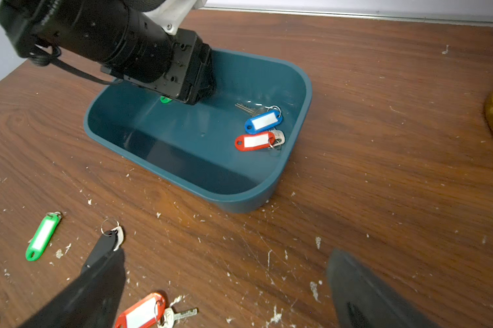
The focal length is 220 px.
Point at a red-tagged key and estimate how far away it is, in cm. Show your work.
Position in the image: (247, 142)
Edges: (235, 144), (274, 138)
Size in pixels = √((274 - 235)² + (144 - 138)²) = 39 px
Real size ≈ 4.9 cm
Distance from the camera = focal length · real size / size in pixels = 220 · 4.9 / 39 = 27.6 cm
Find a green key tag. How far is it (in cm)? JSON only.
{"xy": [44, 232], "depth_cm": 26.8}
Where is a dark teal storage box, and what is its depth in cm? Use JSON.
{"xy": [175, 138], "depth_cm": 30.9}
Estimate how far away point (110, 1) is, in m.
0.159
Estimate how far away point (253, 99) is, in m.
0.305
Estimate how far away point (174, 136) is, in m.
0.313
